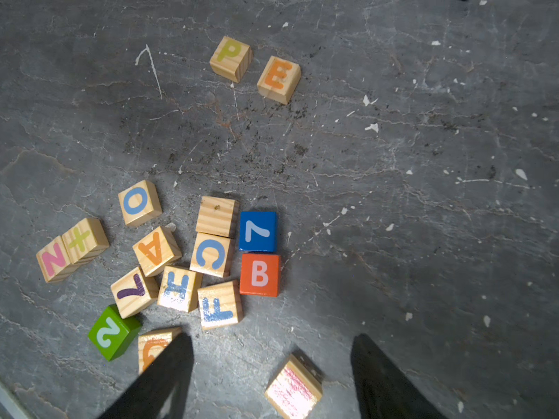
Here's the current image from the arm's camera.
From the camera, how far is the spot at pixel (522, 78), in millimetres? about 192 mm
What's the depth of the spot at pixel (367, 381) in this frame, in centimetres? about 8.0 cm
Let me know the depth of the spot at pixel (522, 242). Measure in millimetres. about 172 mm
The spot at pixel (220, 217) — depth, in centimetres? about 19.3 cm
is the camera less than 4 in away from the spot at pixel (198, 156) no
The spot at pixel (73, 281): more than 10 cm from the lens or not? yes
